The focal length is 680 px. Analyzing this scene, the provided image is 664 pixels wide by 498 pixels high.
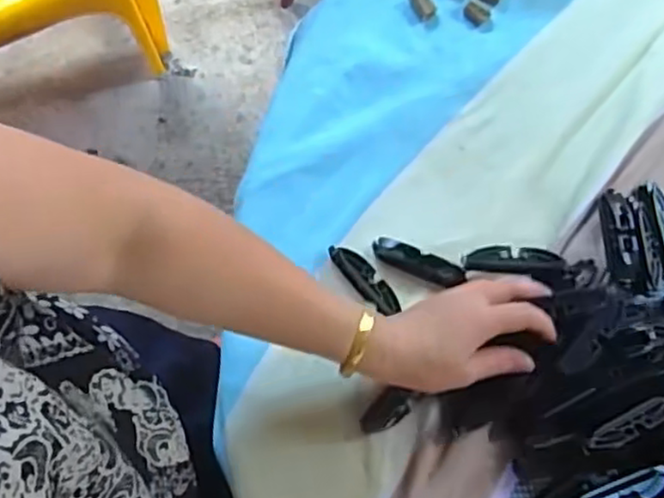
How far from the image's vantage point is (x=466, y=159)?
59.4 cm

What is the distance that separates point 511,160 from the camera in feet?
1.957

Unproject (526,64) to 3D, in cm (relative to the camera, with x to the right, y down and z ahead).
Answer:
(17.5, -16.7, 61.8)

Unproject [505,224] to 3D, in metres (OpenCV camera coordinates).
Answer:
(0.144, -0.021, 0.578)

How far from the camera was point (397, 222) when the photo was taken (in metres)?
0.573

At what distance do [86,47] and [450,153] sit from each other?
4.076 ft

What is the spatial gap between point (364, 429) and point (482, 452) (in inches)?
3.53

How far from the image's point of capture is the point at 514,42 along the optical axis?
0.625m

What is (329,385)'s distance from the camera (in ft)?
1.758

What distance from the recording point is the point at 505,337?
1.644 feet

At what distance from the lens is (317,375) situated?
1.765 feet

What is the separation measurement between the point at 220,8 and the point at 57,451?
147.7 centimetres

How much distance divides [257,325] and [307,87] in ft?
0.826

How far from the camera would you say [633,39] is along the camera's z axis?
24.93 inches

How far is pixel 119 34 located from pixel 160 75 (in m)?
0.166

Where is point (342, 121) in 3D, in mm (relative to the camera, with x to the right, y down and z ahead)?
(8, -112, 590)

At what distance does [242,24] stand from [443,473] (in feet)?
4.279

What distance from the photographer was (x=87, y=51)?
1556 mm
